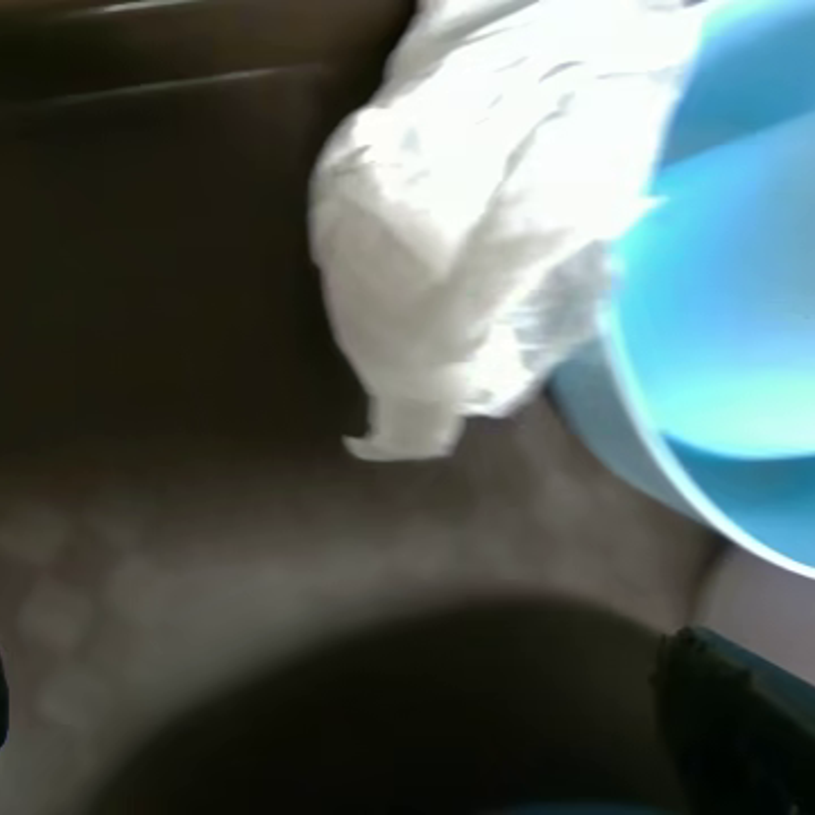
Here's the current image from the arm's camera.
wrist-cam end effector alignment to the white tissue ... right 2.6cm, then up 5.3cm
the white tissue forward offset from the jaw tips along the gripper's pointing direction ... 5.4cm
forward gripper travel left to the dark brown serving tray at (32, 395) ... 6.6cm
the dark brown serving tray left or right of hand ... left
